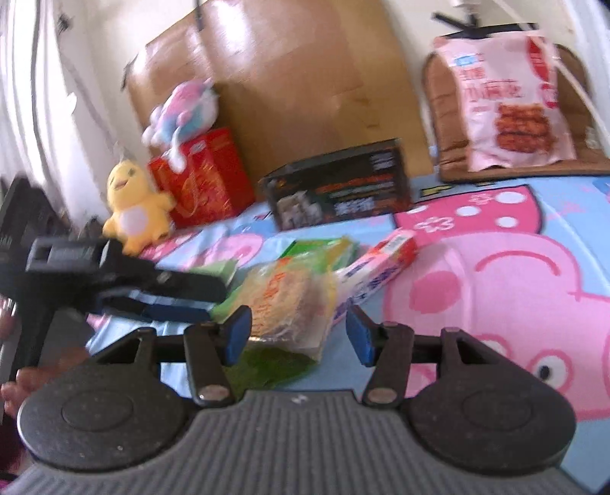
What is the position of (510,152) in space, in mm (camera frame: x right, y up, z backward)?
(324, 143, -328)

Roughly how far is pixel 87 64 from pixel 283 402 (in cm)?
112.7

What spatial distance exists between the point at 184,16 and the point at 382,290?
744 mm

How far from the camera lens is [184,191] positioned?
599mm

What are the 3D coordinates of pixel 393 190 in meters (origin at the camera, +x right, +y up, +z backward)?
(0.116, 0.067, -0.331)

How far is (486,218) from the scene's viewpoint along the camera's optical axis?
251 mm

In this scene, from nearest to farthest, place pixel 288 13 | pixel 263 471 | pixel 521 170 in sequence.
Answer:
1. pixel 263 471
2. pixel 521 170
3. pixel 288 13

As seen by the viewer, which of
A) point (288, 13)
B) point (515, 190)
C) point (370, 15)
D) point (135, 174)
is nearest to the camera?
point (515, 190)

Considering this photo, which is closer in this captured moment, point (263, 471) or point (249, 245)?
point (263, 471)

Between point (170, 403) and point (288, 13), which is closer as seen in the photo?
point (170, 403)

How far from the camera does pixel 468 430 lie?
39 millimetres

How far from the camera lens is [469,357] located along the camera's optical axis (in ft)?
0.23

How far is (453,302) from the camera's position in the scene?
0.580ft

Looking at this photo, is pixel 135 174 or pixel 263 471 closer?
pixel 263 471

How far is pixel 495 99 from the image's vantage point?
0.30m

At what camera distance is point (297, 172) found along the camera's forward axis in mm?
363

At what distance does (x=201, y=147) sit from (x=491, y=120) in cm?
53.4

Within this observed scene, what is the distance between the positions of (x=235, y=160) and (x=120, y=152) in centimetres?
49.6

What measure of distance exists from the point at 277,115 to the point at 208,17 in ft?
1.02

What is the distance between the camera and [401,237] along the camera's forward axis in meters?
0.24

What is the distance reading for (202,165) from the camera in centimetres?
55.7

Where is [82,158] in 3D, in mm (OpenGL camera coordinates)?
(-698, 282, -691)

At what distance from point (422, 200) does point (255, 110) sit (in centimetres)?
41.0
